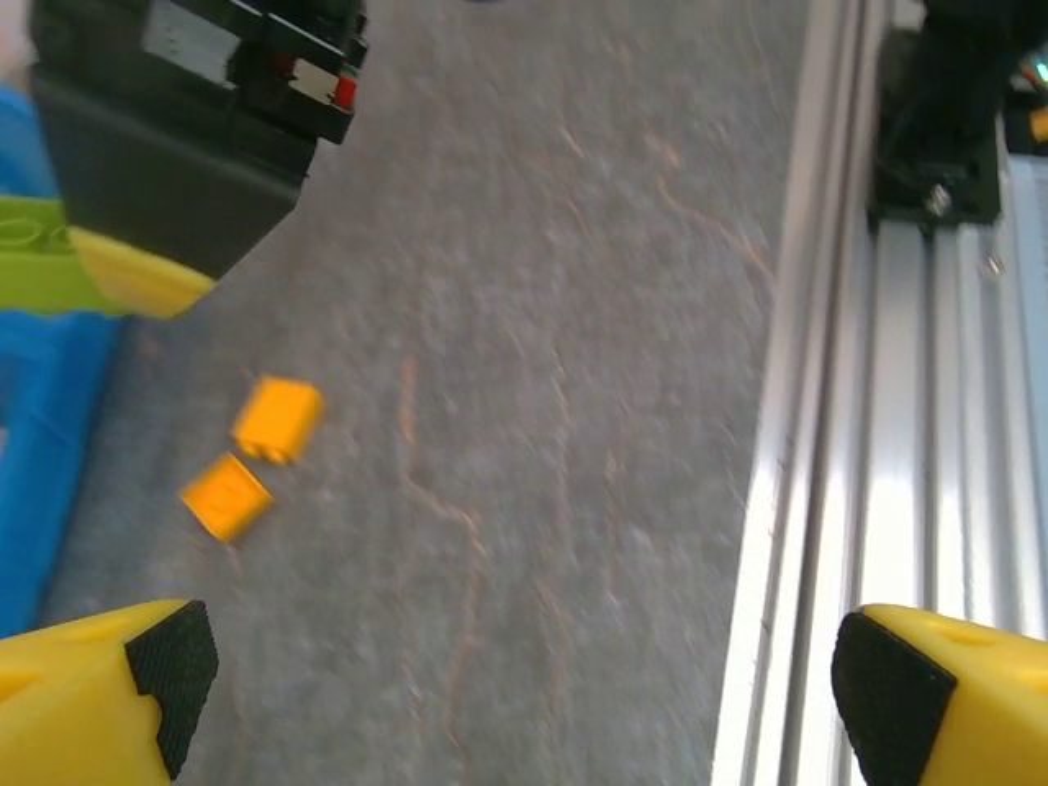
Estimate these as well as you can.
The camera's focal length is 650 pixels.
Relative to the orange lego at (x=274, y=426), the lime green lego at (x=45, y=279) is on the left in the image.
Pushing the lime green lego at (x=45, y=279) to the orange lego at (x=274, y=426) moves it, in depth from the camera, farther
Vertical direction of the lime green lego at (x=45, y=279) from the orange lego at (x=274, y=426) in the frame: up
